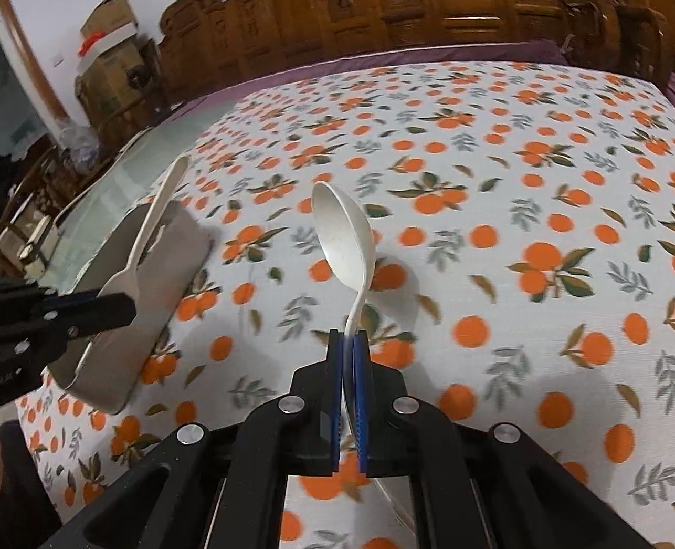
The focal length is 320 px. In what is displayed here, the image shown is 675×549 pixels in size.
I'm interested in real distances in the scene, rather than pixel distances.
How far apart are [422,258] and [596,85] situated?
1.378ft

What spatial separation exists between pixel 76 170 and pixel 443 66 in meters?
2.000

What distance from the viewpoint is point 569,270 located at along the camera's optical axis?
6.67 inches

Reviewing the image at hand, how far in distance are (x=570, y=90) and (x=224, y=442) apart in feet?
1.662

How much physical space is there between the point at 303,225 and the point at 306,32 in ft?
4.093

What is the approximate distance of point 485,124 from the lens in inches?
11.65

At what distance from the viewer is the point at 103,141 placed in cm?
143.5

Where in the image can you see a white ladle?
(344, 238)

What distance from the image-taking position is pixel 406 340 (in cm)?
18.3

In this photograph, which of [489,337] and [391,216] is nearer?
[489,337]

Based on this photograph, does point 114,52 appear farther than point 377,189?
Yes

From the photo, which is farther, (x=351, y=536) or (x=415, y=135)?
(x=415, y=135)

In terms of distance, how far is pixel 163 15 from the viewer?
4.090 ft

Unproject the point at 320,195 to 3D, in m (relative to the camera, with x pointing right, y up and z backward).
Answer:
(-0.009, 0.042, -0.169)

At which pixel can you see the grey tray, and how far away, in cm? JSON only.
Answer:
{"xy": [176, 270], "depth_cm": 26.5}

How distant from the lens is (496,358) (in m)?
0.158

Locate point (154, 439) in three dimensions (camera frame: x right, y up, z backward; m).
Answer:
(-0.137, -0.124, -0.189)

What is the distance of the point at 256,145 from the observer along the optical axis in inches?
17.05

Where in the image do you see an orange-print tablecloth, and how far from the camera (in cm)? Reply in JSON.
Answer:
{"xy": [533, 223], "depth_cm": 20.1}

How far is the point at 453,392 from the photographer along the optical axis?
0.509 feet
